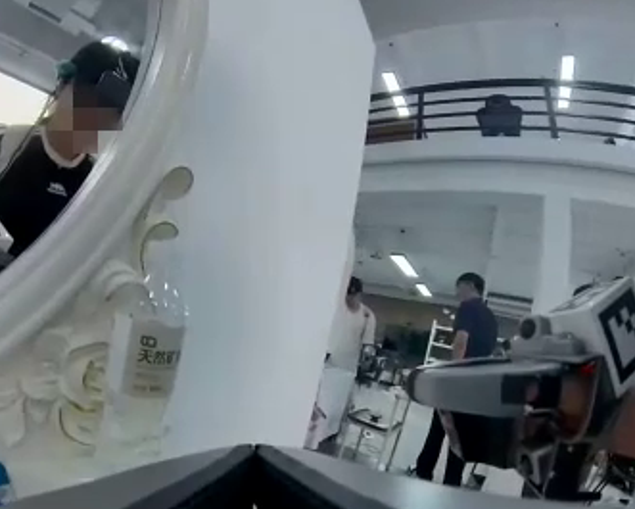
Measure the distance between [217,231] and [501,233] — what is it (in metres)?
3.720

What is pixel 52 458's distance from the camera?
157 millimetres

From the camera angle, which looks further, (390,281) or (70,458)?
(390,281)

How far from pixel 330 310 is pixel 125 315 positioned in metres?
0.633

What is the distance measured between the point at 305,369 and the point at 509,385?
582 mm

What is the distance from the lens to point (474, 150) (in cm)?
253.4

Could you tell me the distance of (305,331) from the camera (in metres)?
0.667

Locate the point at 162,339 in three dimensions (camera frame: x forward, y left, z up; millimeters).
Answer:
(195, 118, -63)

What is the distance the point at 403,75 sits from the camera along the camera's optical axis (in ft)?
14.837

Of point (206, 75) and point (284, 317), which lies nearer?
point (206, 75)

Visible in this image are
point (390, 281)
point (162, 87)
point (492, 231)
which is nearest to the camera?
point (162, 87)

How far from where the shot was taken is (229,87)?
40.3cm

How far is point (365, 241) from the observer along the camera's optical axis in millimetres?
4477

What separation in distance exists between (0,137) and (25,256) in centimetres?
12.0

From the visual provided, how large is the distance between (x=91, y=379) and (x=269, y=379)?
0.401 meters

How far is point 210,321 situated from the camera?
0.398 m

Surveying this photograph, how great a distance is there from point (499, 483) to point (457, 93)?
151.07 inches

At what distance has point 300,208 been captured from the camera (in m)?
0.604

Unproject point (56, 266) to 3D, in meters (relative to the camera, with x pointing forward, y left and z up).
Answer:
(0.174, 0.204, -0.001)

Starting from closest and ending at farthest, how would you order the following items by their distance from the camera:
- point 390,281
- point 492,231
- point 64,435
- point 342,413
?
point 64,435
point 342,413
point 492,231
point 390,281

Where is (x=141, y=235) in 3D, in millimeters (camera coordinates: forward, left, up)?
(252, 169, 24)

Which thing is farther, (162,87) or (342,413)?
(342,413)

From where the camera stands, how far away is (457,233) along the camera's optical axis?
12.342 ft
